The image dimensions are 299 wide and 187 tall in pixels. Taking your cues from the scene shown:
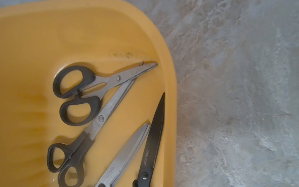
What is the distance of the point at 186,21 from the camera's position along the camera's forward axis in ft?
0.468

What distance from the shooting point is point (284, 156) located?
108 mm

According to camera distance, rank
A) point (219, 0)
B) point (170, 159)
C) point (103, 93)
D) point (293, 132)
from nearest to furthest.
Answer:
1. point (170, 159)
2. point (293, 132)
3. point (219, 0)
4. point (103, 93)

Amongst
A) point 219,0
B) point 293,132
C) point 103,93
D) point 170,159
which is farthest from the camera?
point 103,93

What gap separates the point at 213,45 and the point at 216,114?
5.9 centimetres

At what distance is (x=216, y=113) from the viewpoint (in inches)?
5.07

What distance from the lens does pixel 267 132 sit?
4.47 inches

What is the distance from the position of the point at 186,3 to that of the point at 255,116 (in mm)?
114

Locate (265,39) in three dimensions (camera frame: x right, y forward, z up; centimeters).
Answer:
(9.8, 11.9, 4.2)

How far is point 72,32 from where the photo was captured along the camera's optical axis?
0.440 feet

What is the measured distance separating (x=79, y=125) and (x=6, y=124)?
2.39 inches

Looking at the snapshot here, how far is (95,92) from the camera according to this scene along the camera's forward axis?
0.538 feet

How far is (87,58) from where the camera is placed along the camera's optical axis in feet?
0.546

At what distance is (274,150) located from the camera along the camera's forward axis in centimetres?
11.1

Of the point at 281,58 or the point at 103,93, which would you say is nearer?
the point at 281,58

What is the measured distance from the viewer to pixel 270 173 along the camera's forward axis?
11.1cm

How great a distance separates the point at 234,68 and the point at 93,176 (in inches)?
6.91

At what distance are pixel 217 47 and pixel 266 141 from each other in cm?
8.9

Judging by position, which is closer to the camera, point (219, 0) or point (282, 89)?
point (282, 89)

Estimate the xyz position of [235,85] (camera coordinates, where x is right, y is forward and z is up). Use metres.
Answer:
(0.077, 0.125, 0.006)

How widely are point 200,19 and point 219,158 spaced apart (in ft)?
0.396

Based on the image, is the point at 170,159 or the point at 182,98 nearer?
the point at 170,159

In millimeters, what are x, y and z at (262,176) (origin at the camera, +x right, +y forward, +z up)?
(100, 112, -68)
